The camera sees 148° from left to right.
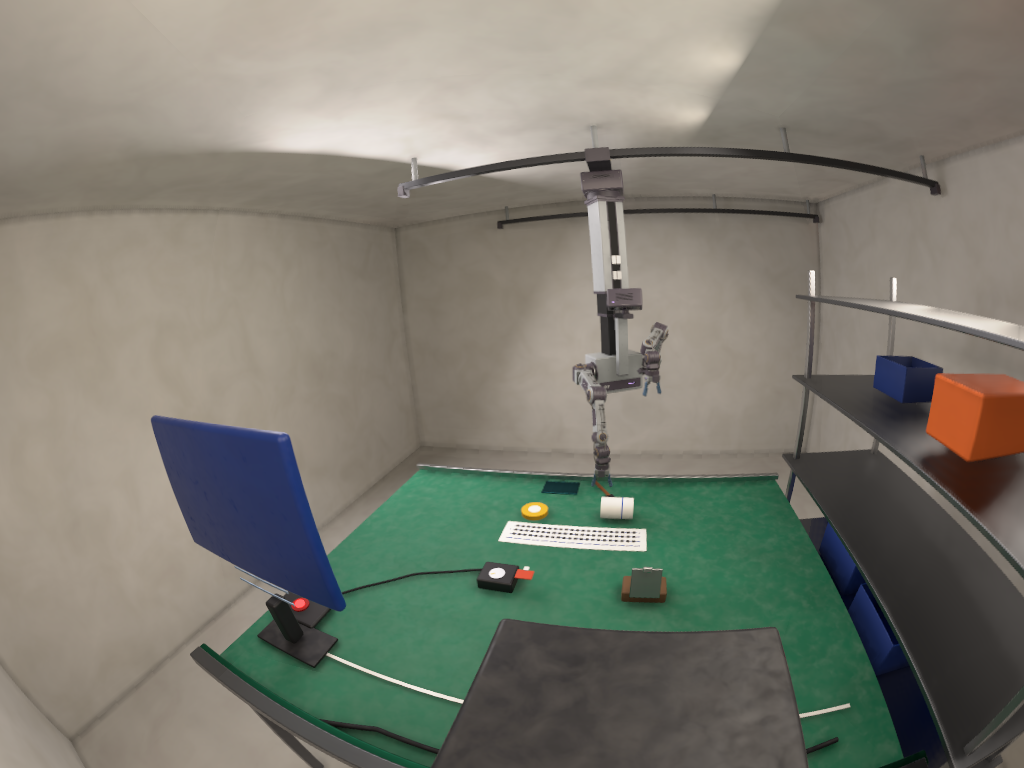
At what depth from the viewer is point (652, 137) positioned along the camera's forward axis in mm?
1764

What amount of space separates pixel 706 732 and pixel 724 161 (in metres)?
2.821

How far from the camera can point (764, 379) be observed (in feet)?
11.184

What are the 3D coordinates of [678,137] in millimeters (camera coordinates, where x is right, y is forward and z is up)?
(905, 1727, 1340)

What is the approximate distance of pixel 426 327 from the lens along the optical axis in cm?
428.9

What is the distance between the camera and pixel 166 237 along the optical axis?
63.14 inches

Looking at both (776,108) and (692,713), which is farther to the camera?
(776,108)

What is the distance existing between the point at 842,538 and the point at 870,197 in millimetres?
2669

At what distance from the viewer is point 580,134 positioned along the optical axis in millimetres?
1763

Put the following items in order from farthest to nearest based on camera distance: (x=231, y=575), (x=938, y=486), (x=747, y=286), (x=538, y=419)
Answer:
1. (x=538, y=419)
2. (x=747, y=286)
3. (x=231, y=575)
4. (x=938, y=486)

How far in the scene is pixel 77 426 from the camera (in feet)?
3.656

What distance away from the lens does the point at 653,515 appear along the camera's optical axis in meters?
1.598

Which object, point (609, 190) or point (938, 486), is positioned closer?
point (938, 486)

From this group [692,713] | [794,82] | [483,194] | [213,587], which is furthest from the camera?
[483,194]

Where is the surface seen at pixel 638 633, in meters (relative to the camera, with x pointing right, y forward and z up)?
(0.168, 0.434, -0.331)

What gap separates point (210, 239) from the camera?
6.331ft

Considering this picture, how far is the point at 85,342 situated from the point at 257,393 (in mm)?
1336

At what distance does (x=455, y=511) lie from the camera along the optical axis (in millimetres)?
1789

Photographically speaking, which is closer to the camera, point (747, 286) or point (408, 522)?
point (408, 522)

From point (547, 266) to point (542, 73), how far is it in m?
2.648

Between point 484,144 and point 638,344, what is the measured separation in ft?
8.130

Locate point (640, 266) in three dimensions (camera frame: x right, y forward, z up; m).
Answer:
(1.219, 3.505, 1.115)

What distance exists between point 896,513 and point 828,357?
2.647m
